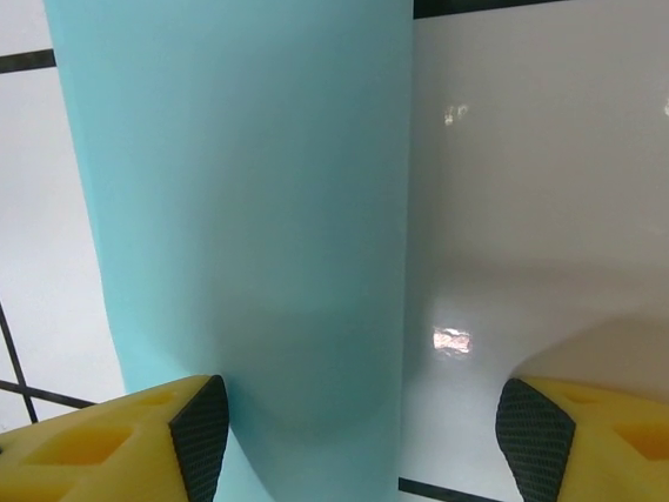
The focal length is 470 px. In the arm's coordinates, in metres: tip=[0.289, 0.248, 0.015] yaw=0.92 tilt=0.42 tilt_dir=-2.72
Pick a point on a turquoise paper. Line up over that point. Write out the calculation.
Turquoise paper: pixel (235, 73)
Where the gripper would land: (374, 390)
Offset right in the picture ≈ -0.028 m
Offset up in the picture ≈ 0.063 m
Picture right, in the arm's axes = (cos(yaw), sin(yaw)) = (cos(0.92), sin(0.92)) = (0.606, 0.796)
Picture up, in the arm's axes = (-sin(yaw), cos(yaw)) = (-0.796, 0.606)
Move = offset right × picture right + offset up × picture up = -0.028 × (0.606, 0.796) + 0.063 × (-0.796, 0.606) = (-0.067, 0.016) m
New position = tip + move = (0.289, 0.248) + (-0.067, 0.016) = (0.222, 0.264) m
Distance to move = √((-0.067)² + 0.016²) = 0.069 m
Lined up to begin with (within 0.02 m)? 0.069 ≥ 0.02, so no
